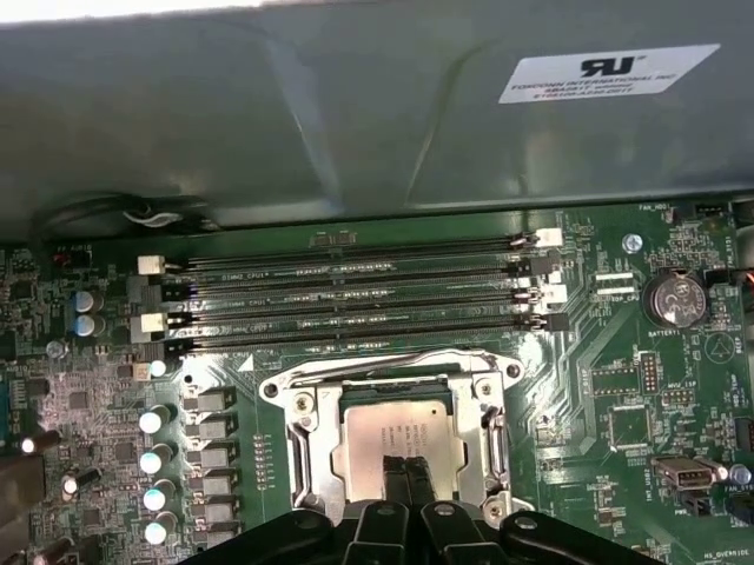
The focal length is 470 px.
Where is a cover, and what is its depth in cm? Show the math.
Pixel: (383, 379)
Edge pixels: (287, 450), (506, 435)
Size in the image = sqrt((506 - 287)^2 + (450 - 435)^2) = 220 px
Physical size ≈ 8.3 cm
Distance = focal length * physical size / size in the image = 470 * 8.3 / 220 = 17.7 cm
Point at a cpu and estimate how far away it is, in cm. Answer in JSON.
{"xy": [395, 437], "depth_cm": 17.3}
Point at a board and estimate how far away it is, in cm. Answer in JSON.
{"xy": [613, 390], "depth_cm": 18.3}
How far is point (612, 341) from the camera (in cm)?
18.3
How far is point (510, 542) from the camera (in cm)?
10.3
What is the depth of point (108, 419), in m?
0.178
